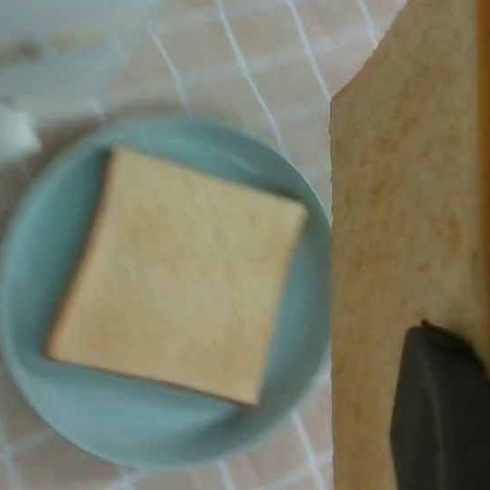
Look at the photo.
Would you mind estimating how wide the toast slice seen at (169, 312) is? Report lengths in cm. 10.7 centimeters
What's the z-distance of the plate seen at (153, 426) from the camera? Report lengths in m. 0.395 meters
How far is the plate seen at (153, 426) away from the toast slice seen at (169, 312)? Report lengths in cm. 5.6 centimeters
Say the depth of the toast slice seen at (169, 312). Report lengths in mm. 397 millimeters
